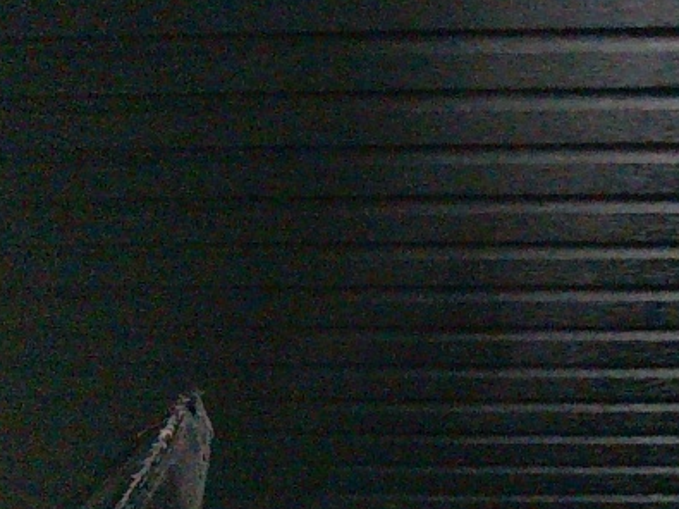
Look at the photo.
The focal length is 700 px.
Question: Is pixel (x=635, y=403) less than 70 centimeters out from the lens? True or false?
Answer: True

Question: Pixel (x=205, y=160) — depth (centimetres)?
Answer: 29.3 centimeters

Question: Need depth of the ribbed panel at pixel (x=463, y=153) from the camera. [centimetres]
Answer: 27.6 centimeters

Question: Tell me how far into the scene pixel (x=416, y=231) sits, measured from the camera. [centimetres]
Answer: 29.3 centimeters

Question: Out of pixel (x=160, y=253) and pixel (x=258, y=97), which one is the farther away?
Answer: Pixel (x=160, y=253)

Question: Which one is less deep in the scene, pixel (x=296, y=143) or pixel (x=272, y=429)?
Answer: Pixel (x=296, y=143)

